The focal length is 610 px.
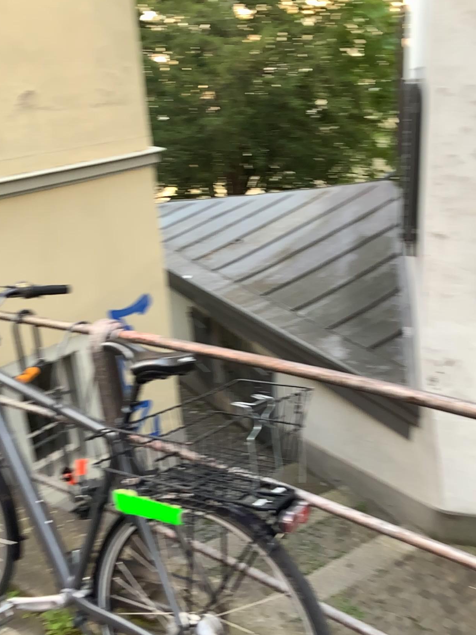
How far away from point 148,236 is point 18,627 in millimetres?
3294

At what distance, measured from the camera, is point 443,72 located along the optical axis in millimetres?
3499

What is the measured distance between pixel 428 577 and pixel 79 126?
12.8ft

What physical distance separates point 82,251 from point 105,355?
2.89 metres

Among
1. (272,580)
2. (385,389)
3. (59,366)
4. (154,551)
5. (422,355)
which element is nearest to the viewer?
(385,389)

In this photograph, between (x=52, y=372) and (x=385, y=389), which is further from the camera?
(x=52, y=372)

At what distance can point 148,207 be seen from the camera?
4752mm

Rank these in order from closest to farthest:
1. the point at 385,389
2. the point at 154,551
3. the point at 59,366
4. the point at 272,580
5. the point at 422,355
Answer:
the point at 385,389 < the point at 154,551 < the point at 272,580 < the point at 422,355 < the point at 59,366

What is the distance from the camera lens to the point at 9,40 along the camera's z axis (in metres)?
3.68

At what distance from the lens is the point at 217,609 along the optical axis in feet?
5.13

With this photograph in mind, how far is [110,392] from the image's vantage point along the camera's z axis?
1665 millimetres

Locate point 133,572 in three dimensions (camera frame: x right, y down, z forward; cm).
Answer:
(-30, 73, 173)

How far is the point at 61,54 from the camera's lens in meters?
3.96

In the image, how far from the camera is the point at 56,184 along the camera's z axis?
4103mm

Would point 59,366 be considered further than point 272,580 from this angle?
Yes

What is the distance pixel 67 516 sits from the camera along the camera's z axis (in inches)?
94.0

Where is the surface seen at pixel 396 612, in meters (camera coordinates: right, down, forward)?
(1.06, 1.97, 4.05)

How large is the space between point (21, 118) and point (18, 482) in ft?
9.02

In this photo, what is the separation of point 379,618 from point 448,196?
2746 mm

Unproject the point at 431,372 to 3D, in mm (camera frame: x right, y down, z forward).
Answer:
(1317, 375, 4181)

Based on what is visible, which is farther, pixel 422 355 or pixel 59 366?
pixel 59 366

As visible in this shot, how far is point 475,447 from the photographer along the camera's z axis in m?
4.26

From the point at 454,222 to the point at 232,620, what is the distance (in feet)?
9.05
